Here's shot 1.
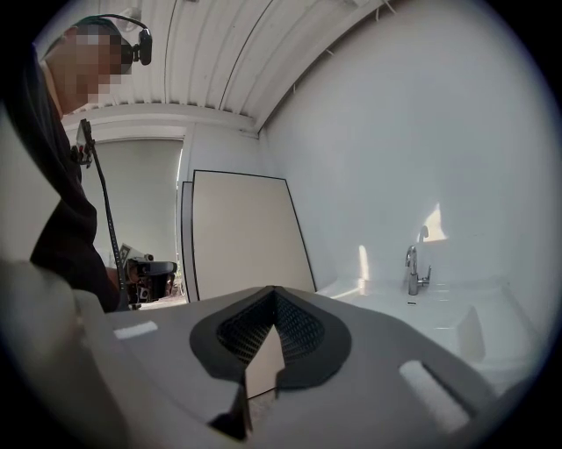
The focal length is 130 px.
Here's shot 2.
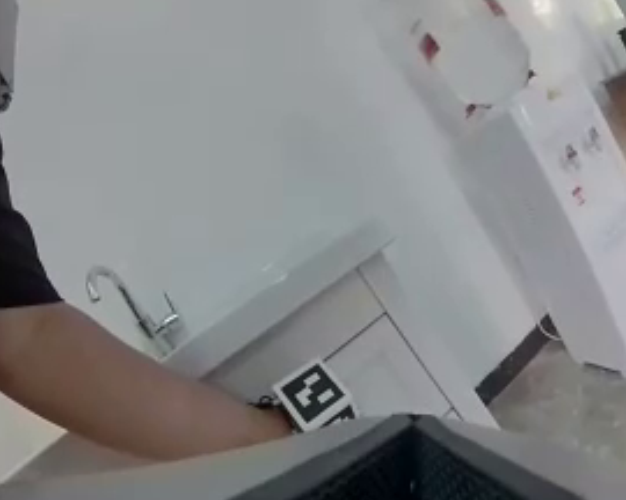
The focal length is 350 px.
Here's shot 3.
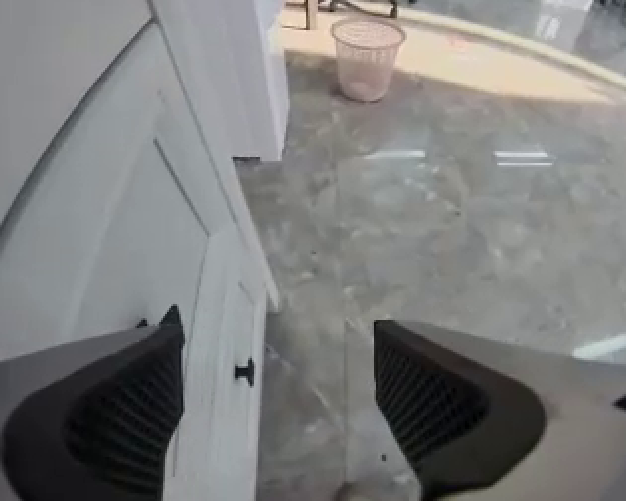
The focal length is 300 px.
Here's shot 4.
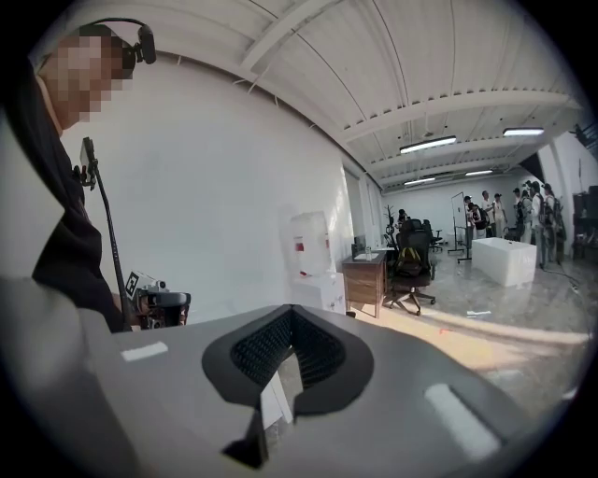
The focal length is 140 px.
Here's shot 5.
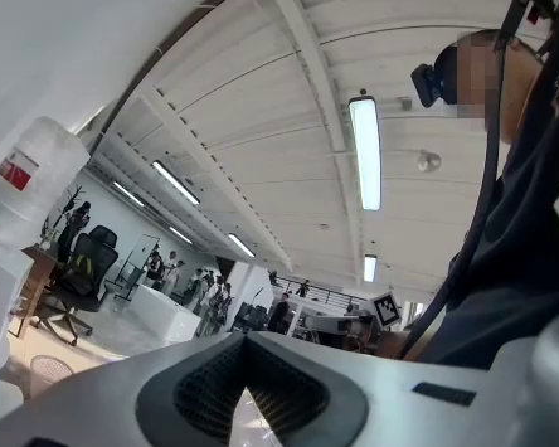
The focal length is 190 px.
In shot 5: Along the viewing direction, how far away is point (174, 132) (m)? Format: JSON {"answer_m": 2.28}
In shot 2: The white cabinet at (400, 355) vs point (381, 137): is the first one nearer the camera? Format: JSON {"answer": true}
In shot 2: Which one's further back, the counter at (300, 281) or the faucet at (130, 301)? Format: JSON {"answer": "faucet"}
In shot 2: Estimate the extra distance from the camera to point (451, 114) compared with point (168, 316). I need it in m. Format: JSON {"answer_m": 0.16}
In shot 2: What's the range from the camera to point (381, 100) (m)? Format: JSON {"answer_m": 1.09}
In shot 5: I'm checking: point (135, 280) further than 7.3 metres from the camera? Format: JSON {"answer": false}
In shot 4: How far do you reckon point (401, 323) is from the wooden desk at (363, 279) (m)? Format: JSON {"answer_m": 0.72}
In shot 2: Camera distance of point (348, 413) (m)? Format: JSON {"answer_m": 0.38}
